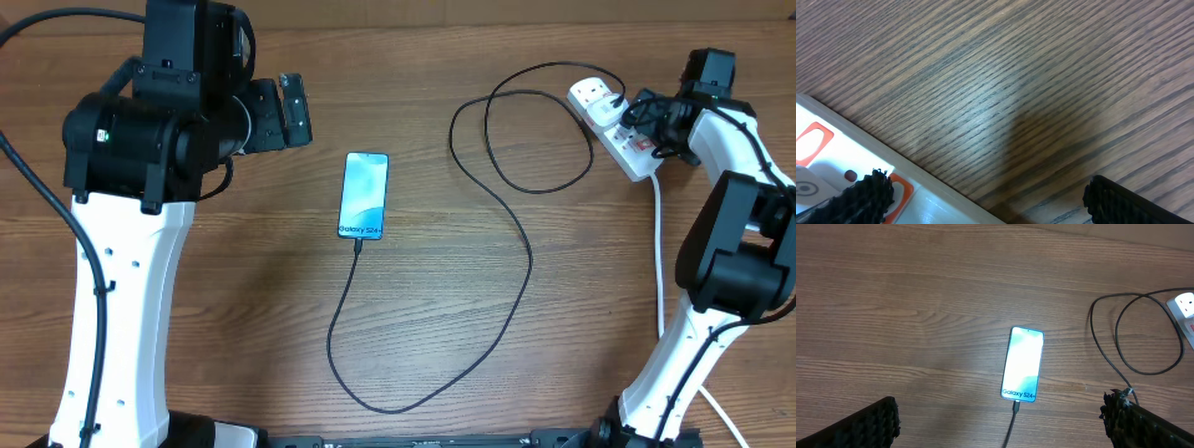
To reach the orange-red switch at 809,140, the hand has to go left.
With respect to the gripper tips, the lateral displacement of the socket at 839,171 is 78 mm left.
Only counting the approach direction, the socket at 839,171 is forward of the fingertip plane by 7 mm.
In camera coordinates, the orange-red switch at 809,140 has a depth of 106 mm.
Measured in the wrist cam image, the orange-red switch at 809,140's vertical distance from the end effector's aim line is 13 mm up.
